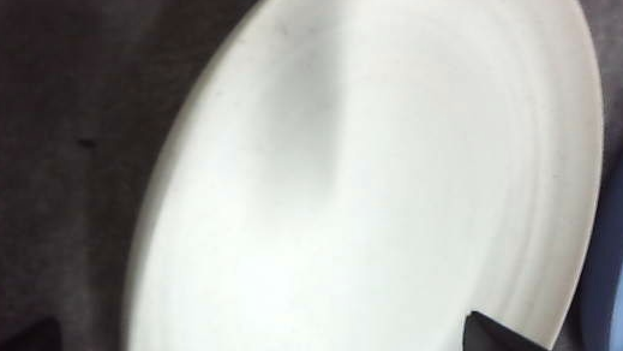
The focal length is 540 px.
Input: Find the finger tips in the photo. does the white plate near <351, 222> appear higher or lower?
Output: higher
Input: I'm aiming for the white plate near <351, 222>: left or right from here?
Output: right
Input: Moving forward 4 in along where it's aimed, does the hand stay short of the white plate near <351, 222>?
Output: no
